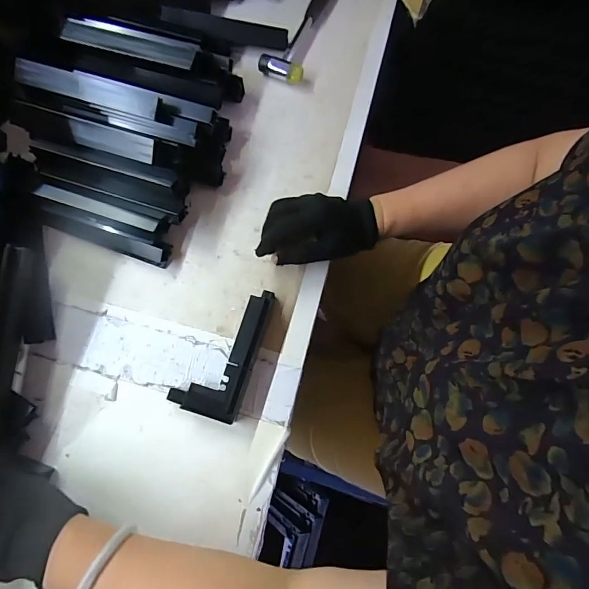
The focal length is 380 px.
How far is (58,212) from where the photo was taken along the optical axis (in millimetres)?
448

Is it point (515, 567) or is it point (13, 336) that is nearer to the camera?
point (515, 567)

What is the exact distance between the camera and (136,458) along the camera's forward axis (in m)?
0.412

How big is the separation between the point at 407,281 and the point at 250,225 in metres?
0.266

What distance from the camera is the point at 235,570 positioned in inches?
11.86

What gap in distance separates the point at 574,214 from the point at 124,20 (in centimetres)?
56.1

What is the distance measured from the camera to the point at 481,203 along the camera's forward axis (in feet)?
1.358

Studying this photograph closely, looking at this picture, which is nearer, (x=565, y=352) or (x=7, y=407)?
(x=565, y=352)

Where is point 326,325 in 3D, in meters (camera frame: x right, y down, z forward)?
(0.056, 0.055, 0.671)

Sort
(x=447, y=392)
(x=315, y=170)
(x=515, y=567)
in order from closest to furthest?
1. (x=515, y=567)
2. (x=447, y=392)
3. (x=315, y=170)

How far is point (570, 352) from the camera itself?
0.200 m

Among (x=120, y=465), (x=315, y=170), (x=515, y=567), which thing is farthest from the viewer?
(x=315, y=170)

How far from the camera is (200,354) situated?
0.441m

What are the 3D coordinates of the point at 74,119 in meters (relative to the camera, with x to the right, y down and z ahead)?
(-0.239, -0.190, 0.409)

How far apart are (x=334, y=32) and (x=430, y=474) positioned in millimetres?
567

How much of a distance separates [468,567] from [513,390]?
0.110 meters

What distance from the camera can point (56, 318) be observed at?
451 mm

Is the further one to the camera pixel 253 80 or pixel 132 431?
pixel 253 80

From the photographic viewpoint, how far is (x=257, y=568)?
308 millimetres

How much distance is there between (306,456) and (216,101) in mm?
560

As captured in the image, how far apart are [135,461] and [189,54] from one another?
1.537 ft

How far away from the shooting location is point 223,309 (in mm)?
452

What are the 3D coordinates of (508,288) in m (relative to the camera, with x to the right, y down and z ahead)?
(0.163, -0.004, 0.287)
